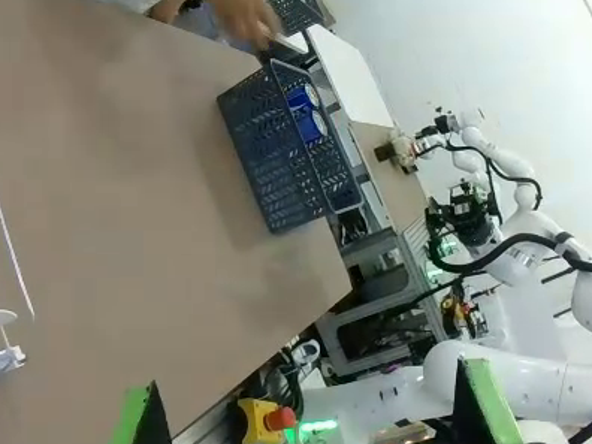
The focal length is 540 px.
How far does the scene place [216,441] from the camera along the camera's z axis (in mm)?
826

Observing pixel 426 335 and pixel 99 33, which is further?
pixel 426 335

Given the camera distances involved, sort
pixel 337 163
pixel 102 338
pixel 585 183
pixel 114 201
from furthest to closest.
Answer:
pixel 585 183 → pixel 337 163 → pixel 114 201 → pixel 102 338

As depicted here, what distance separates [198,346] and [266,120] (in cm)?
44.5

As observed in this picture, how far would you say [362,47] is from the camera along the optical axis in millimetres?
4322

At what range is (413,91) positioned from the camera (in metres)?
4.22

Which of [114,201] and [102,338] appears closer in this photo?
[102,338]

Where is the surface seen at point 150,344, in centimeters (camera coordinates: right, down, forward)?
(-16.6, 13.9, 58.9)

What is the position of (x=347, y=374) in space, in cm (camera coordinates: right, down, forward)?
(30.5, 90.1, 309.7)

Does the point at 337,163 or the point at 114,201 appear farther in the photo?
the point at 337,163

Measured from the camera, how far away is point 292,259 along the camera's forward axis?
1.01 m

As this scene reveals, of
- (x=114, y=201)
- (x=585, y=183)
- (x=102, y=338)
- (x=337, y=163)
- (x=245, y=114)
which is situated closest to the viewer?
(x=102, y=338)

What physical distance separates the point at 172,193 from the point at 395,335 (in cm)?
236.4

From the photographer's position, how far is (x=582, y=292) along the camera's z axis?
37.83 inches

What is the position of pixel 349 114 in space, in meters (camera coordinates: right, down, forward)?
(0.275, -0.560, 2.756)

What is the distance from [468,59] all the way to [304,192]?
3541 millimetres

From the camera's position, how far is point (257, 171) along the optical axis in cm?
96.3

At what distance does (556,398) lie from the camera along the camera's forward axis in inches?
31.74

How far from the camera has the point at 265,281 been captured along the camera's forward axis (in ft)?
2.90

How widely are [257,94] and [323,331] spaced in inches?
93.75

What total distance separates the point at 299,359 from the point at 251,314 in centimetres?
37.1

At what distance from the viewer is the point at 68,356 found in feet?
1.56

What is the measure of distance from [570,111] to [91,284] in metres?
4.03
